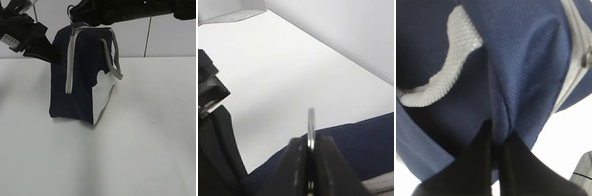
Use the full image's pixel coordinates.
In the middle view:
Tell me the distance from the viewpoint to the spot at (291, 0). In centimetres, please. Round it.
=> 70 cm
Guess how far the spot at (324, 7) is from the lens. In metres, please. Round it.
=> 0.61 m
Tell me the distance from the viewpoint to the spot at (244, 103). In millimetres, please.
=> 585 mm
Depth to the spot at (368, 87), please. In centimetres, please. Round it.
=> 57 cm
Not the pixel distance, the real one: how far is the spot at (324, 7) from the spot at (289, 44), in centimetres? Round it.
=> 12 cm
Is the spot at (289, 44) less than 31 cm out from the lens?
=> no
